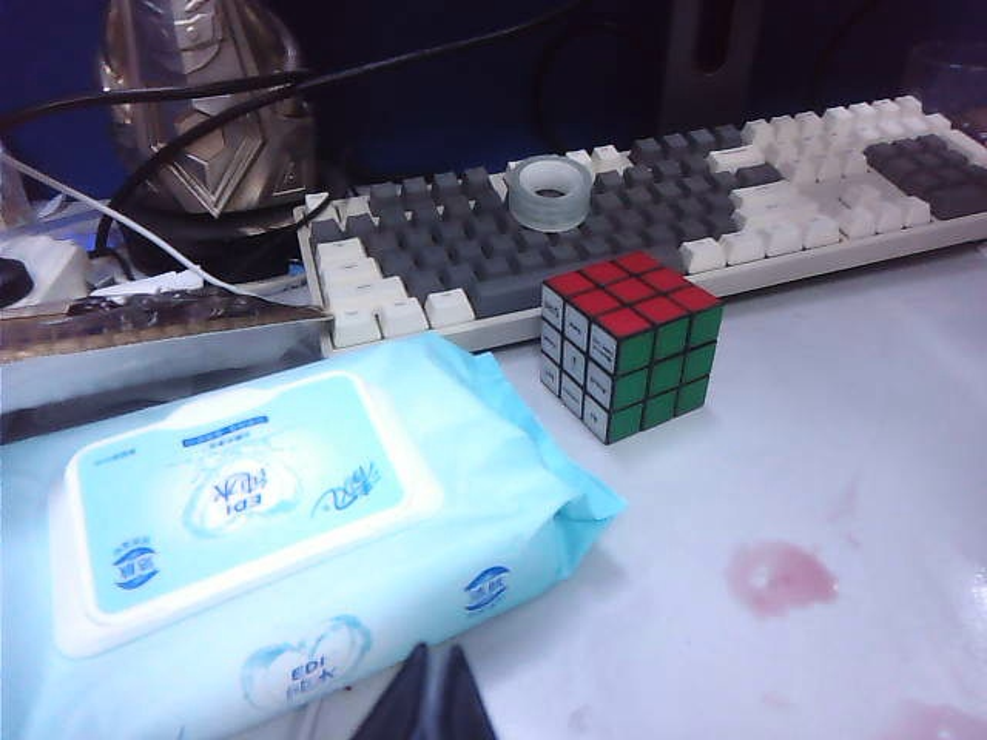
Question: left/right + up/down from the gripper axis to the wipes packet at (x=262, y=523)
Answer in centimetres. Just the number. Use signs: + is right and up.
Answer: -6, -6

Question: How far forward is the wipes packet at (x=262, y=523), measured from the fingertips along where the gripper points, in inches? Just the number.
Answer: 4

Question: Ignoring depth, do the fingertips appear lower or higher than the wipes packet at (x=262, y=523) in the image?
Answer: lower

